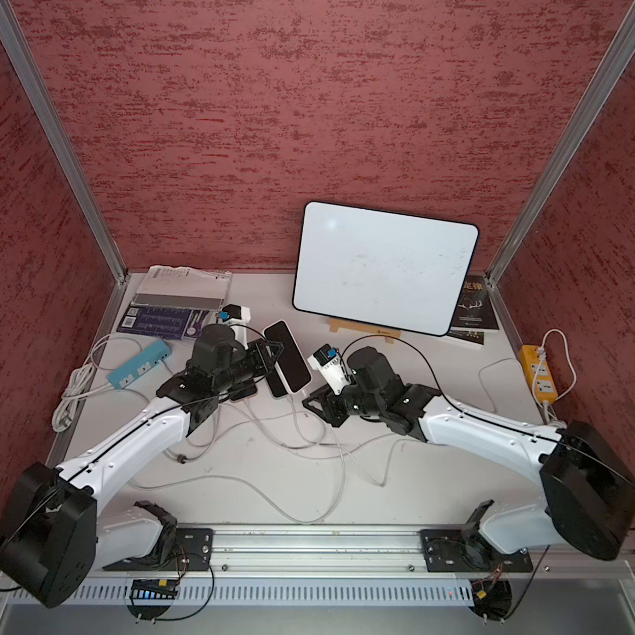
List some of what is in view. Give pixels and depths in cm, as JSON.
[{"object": "white USB-C charging cable", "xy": [339, 500], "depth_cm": 79.9}, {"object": "phone in salmon pink case", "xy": [242, 392], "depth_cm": 95.8}, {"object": "teal power strip", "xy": [120, 378], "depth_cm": 95.1}, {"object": "white coiled cord bundle", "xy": [60, 419], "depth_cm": 91.8}, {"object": "wooden board stand", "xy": [334, 325], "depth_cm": 107.3}, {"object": "dark blue booklet", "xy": [177, 322], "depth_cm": 106.9}]
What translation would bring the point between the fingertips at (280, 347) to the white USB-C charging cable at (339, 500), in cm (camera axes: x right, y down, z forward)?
12.1, 31.0, -2.2
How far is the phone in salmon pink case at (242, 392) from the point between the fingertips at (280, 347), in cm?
20.8
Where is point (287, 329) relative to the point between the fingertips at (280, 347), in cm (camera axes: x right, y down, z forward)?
1.5, -3.6, 2.4
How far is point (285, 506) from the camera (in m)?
0.81
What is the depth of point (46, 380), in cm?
90.6
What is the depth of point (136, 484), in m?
0.83
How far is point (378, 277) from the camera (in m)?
0.99
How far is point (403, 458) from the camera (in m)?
0.88
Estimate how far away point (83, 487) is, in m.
0.43
